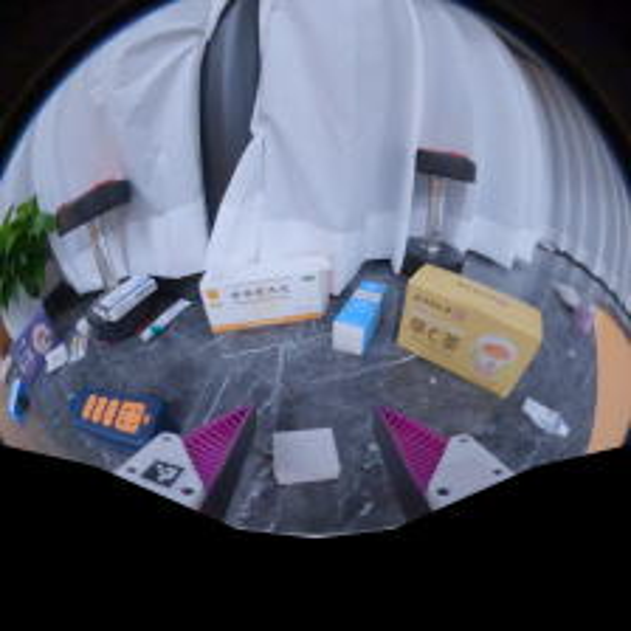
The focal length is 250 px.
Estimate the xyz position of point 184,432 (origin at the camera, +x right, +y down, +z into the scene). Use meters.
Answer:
(-0.139, 0.125, 0.211)

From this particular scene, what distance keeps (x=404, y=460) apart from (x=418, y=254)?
0.449 metres

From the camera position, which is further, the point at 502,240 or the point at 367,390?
the point at 502,240

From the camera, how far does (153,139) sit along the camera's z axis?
0.228m

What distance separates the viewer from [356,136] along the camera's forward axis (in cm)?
25.6

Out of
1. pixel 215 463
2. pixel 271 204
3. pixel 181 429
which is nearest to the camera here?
pixel 215 463

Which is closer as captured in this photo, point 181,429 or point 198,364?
point 181,429

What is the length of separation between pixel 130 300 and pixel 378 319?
0.393 meters

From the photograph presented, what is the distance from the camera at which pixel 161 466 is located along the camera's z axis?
0.225 feet

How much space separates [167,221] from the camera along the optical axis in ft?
1.021

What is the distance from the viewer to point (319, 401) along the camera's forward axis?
0.822ft

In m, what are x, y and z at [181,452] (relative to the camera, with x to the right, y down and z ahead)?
(-0.058, 0.060, 0.083)

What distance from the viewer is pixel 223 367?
0.960ft

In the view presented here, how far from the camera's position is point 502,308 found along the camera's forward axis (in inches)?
8.24

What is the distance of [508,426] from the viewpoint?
19.0 centimetres

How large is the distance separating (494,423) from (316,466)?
0.202m

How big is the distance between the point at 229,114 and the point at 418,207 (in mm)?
411

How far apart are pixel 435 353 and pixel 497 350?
8.2 centimetres

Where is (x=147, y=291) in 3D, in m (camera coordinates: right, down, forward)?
(-0.282, -0.039, 0.343)

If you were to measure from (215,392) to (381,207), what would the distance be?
39.6 cm

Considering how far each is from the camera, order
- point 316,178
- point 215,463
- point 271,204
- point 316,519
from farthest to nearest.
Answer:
1. point 271,204
2. point 316,178
3. point 316,519
4. point 215,463

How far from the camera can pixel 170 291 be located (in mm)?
419
